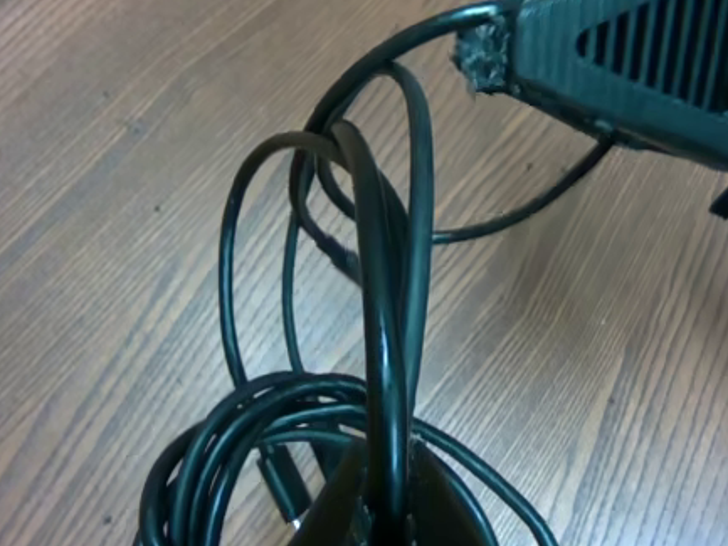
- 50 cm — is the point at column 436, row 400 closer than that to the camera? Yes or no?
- Yes.
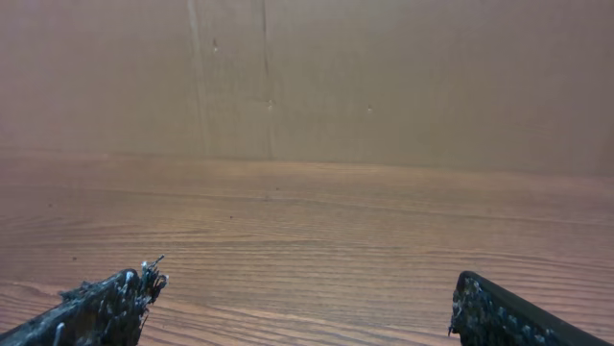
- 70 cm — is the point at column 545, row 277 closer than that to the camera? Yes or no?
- Yes.
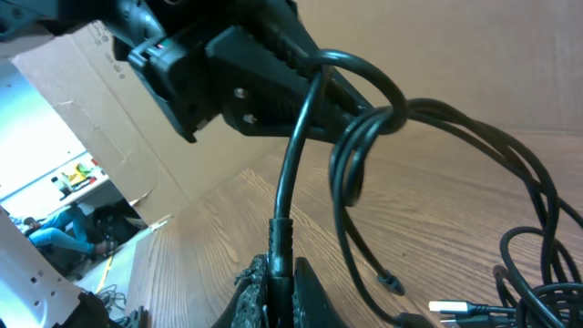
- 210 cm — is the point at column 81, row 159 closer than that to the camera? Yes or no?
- No.
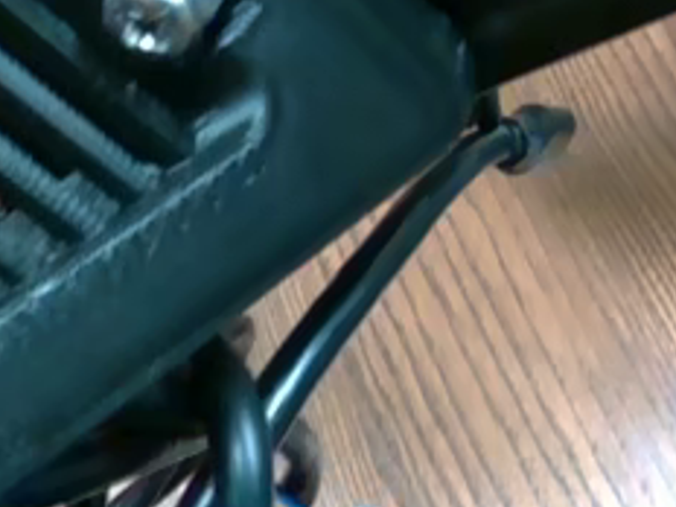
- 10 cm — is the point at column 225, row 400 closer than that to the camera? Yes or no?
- Yes.
